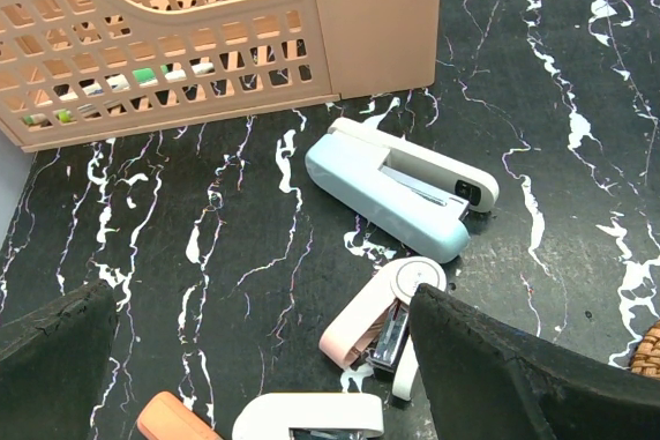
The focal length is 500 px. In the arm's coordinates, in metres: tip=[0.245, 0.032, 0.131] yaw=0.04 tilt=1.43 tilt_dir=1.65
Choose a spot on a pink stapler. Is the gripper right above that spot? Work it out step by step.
Pink stapler: at (365, 334)
Spot straight below the gripper: (317, 391)
Offset right in the picture: about 0.027 m
Offset up in the picture: about 0.022 m
Picture right, in the arm's axes = (cos(yaw), sin(yaw)) = (cos(0.04), sin(0.04)) = (0.999, 0.040)
Picture up, in the arm's axes = (-sin(yaw), cos(yaw)) = (-0.040, 0.999)
Move = offset right * picture right + offset up * picture up = 0.027 * (0.999, 0.040) + 0.022 * (-0.040, 0.999) = (0.026, 0.023) m
Target = tip + move = (0.245, 0.032) + (0.026, 0.023) = (0.271, 0.055) m
Distance to move = sqrt(0.026^2 + 0.023^2) = 0.035 m
Lined up (within 0.02 m)? 0.035 >= 0.02, so no
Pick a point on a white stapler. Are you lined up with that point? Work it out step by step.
White stapler: at (412, 189)
Spot straight below the gripper: (317, 391)
Offset right in the picture: about 0.060 m
Offset up in the picture: about 0.098 m
Picture right, in the arm's axes = (cos(yaw), sin(yaw)) = (cos(0.04), sin(0.04)) = (0.999, 0.040)
Picture up, in the arm's axes = (-sin(yaw), cos(yaw)) = (-0.040, 0.999)
Move = offset right * picture right + offset up * picture up = 0.060 * (0.999, 0.040) + 0.098 * (-0.040, 0.999) = (0.056, 0.100) m
Target = tip + move = (0.245, 0.032) + (0.056, 0.100) = (0.301, 0.132) m
Distance to move = sqrt(0.056^2 + 0.100^2) = 0.115 m
Lined up (within 0.02 m)? 0.115 >= 0.02, so no
